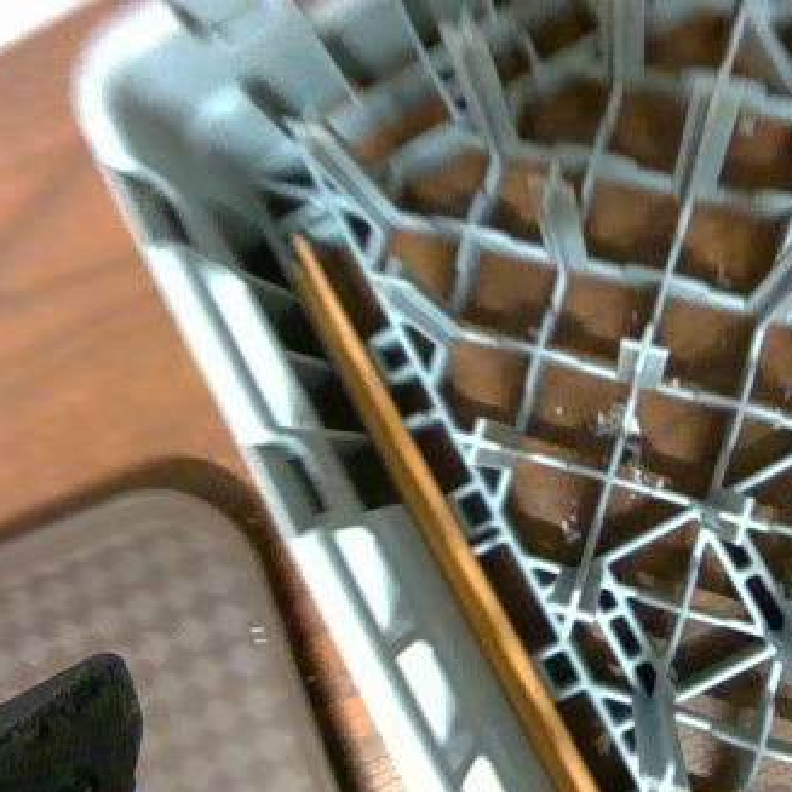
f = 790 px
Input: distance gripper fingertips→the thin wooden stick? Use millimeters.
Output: Something like 215 mm.
